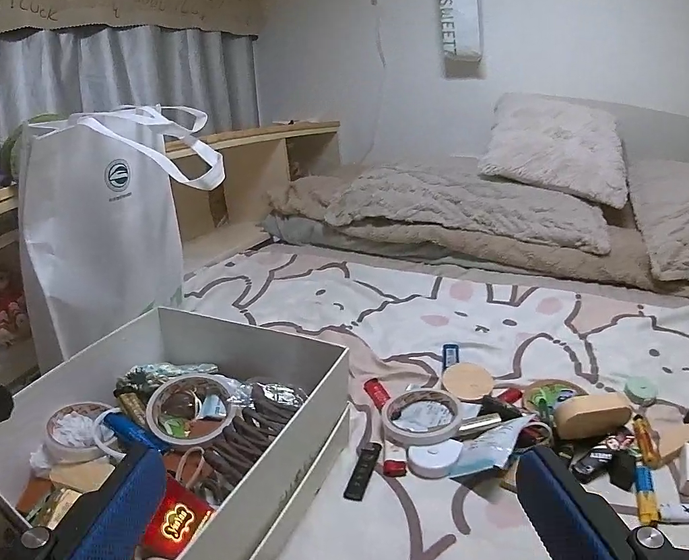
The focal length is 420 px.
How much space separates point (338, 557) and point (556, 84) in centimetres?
129.3

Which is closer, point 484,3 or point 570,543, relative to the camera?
point 570,543

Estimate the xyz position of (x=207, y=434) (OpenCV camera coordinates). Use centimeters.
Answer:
(-13.0, 14.2, 35.5)

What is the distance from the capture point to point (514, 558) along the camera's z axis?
0.862 ft

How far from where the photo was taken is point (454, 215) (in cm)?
91.1

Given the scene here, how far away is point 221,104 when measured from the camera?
4.189 feet

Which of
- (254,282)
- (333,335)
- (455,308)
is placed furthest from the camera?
(254,282)

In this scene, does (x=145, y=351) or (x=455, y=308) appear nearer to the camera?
(x=145, y=351)

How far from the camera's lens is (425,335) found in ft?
2.081

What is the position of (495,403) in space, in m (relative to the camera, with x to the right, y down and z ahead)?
(0.172, 0.138, 0.436)

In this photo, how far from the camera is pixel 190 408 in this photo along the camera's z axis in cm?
38.7

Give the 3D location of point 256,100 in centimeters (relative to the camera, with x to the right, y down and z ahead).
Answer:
(-33.5, -70.6, 148.9)

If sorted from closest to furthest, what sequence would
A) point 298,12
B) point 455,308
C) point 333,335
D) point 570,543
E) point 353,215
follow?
1. point 570,543
2. point 333,335
3. point 455,308
4. point 353,215
5. point 298,12

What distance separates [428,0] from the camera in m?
1.102

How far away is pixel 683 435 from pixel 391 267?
65.6 centimetres

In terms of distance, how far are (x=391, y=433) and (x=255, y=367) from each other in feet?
0.557

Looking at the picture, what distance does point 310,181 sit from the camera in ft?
3.710

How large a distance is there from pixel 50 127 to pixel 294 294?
531 millimetres

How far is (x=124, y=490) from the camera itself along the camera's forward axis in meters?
0.079

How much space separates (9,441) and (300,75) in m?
1.444

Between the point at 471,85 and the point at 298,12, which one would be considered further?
the point at 298,12

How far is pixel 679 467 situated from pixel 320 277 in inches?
28.11

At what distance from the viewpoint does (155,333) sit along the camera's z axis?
0.488m
